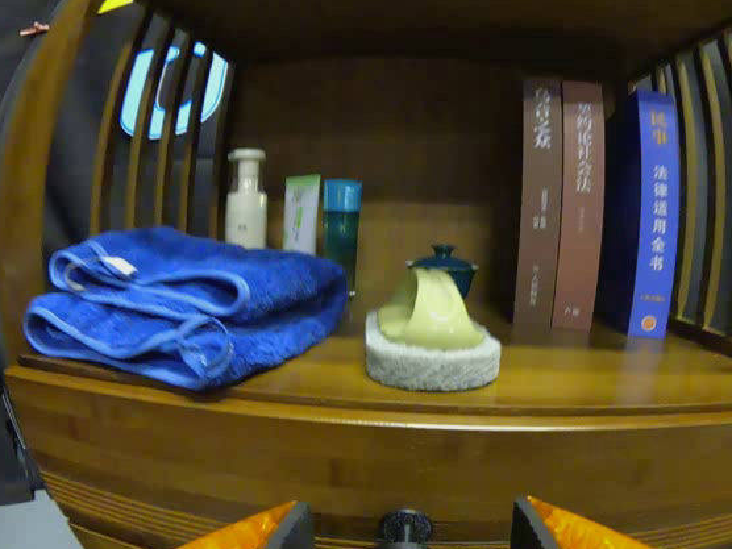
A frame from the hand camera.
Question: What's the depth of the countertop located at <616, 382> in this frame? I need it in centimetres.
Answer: It's about 21.3 centimetres away.

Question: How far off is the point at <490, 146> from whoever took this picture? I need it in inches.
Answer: It's roughly 20.4 inches from the lens.

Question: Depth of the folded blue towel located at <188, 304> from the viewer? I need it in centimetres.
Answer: Roughly 22.1 centimetres from the viewpoint.

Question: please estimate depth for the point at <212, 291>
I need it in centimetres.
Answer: Estimated at 23.0 centimetres.

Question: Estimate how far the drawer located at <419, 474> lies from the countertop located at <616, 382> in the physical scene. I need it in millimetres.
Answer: Looks like 132 millimetres.

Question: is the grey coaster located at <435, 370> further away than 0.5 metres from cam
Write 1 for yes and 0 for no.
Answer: 0

